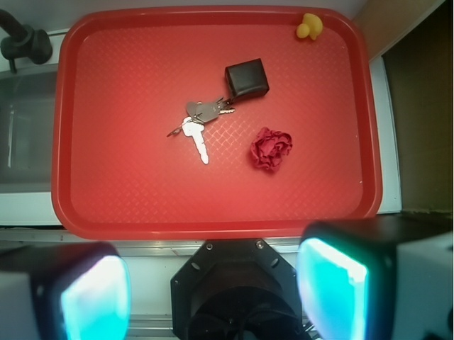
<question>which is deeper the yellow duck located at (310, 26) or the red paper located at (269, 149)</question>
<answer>yellow duck</answer>
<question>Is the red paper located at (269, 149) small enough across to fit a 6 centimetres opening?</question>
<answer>yep</answer>
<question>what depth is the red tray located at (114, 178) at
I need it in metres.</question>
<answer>0.295</answer>
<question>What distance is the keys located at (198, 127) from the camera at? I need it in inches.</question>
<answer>11.8</answer>
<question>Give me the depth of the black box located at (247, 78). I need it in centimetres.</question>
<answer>28.9</answer>
